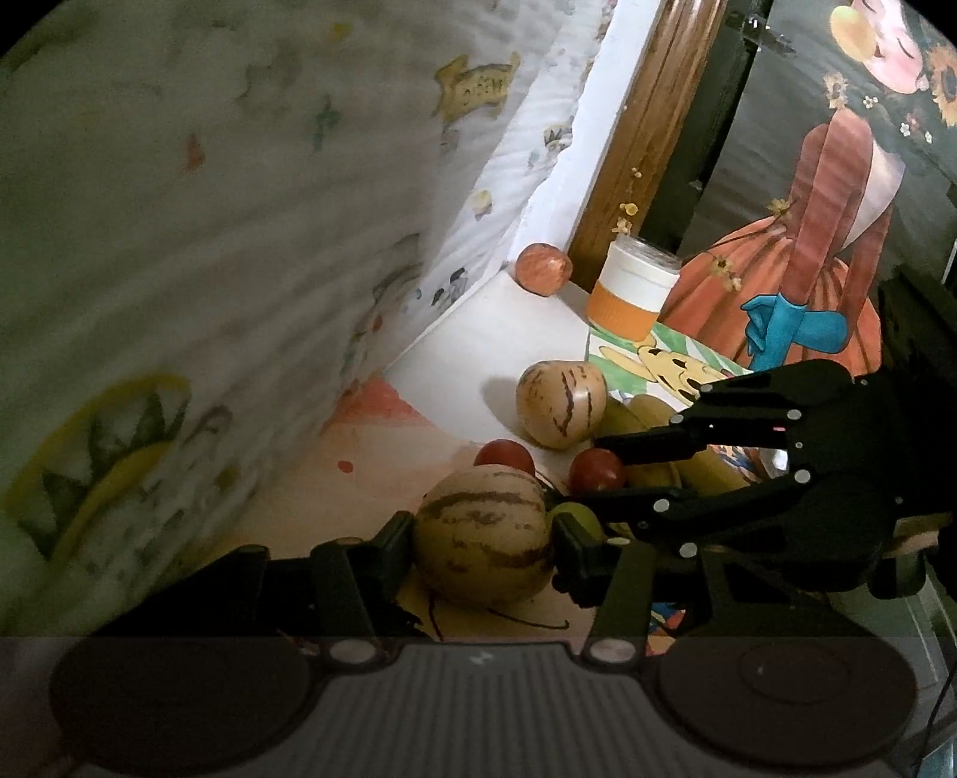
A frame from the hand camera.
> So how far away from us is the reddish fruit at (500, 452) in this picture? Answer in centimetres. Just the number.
19.8
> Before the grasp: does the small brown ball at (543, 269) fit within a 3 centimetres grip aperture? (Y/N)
N
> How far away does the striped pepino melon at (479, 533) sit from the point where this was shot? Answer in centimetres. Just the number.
12.5
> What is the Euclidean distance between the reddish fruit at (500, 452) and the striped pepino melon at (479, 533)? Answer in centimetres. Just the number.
7.6
